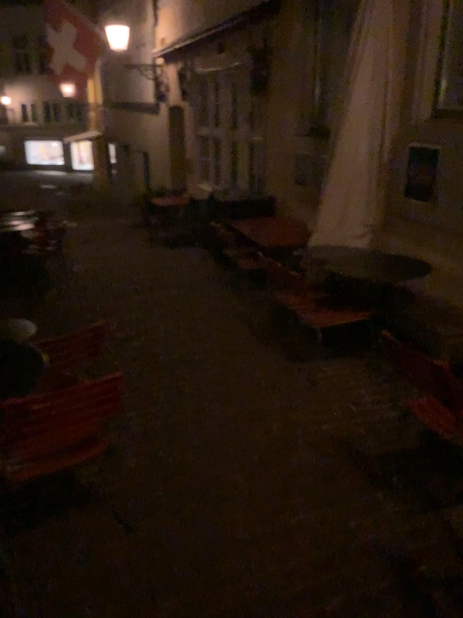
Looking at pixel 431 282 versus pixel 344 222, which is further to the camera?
pixel 344 222

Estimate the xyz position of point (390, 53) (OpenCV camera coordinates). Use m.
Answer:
(1.27, -1.97, 4.12)

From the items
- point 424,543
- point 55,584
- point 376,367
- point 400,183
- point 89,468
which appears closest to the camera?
point 55,584

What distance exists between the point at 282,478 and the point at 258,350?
172 centimetres

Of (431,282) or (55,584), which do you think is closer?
(55,584)

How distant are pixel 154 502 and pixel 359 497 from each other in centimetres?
92

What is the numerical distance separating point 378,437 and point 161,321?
8.61ft

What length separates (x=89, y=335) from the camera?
2455 mm

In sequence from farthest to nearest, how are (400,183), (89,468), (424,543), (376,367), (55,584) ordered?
1. (400,183)
2. (376,367)
3. (89,468)
4. (424,543)
5. (55,584)

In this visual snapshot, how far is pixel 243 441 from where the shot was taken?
2.85 m

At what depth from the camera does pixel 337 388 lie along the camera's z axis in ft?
11.2

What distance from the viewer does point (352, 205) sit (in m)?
4.39

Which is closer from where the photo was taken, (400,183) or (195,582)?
(195,582)

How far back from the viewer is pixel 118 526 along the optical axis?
7.24ft

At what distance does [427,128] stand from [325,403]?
2.16m

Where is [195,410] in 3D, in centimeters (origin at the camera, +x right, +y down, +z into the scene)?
(-22, 67, 323)

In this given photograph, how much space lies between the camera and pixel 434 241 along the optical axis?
13.2 ft

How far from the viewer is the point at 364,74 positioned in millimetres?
4176

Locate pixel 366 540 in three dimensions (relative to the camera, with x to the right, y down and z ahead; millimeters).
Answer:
(539, 944, 2061)

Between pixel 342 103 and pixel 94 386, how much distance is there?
3371 mm

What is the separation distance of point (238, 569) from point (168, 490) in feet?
1.97

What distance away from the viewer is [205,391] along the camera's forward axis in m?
3.49

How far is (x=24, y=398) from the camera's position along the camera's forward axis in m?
1.92
